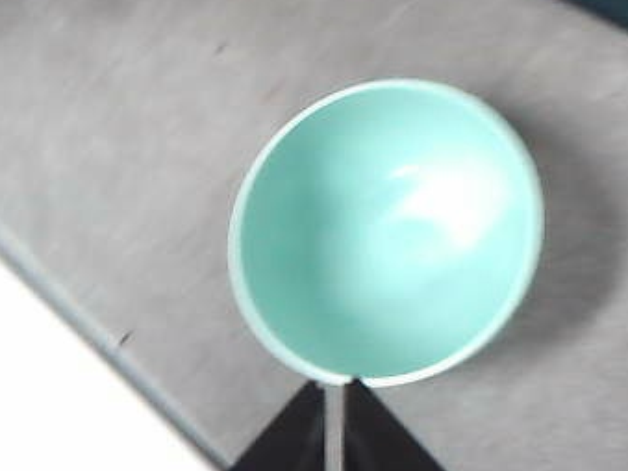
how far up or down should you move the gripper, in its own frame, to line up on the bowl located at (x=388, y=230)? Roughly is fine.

7 cm down

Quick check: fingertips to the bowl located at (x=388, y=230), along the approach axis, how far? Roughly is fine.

23 cm

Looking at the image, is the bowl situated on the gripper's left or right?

right

